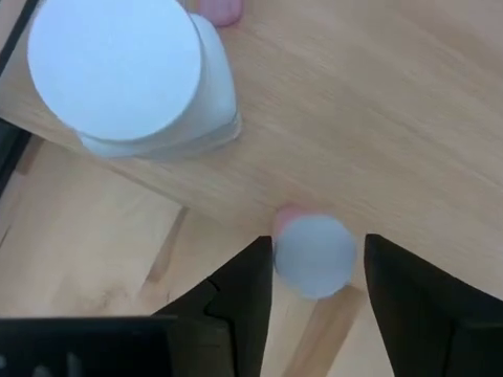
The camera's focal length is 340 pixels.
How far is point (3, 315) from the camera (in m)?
0.198
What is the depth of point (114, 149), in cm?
9.7
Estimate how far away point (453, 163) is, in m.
0.173
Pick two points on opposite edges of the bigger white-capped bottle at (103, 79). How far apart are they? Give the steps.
Real size ≈ 5.1 cm
Edge pixels: (30, 79), (233, 79)
Apparent size = 233 - 30 = 203 px
